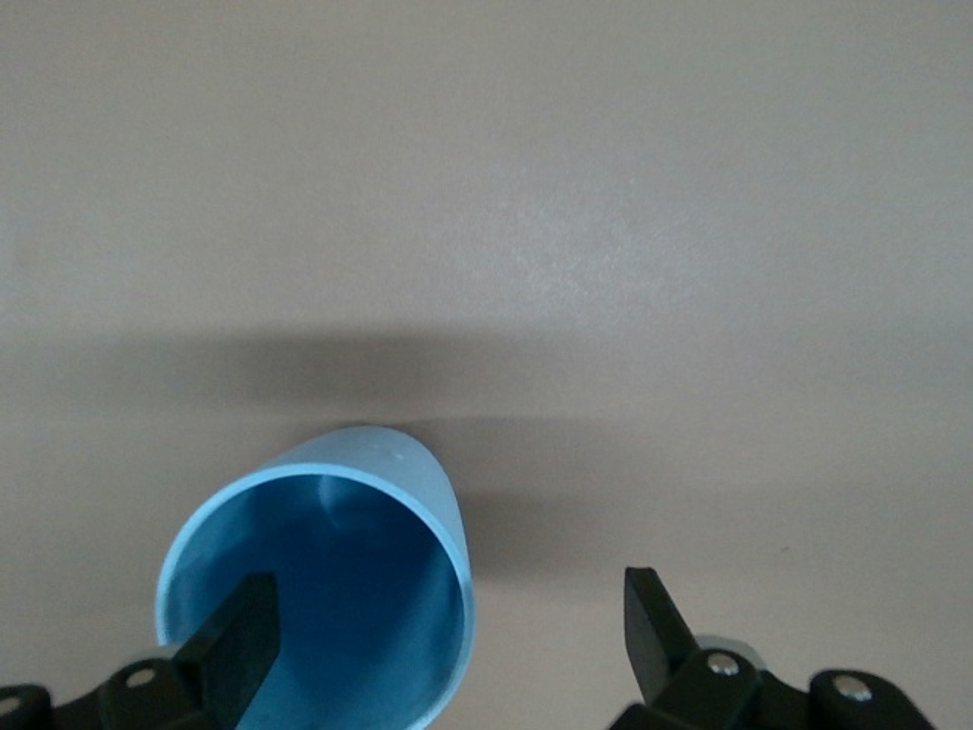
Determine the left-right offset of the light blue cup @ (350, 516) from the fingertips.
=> left 4.5 cm
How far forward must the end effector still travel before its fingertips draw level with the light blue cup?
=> 7.2 cm
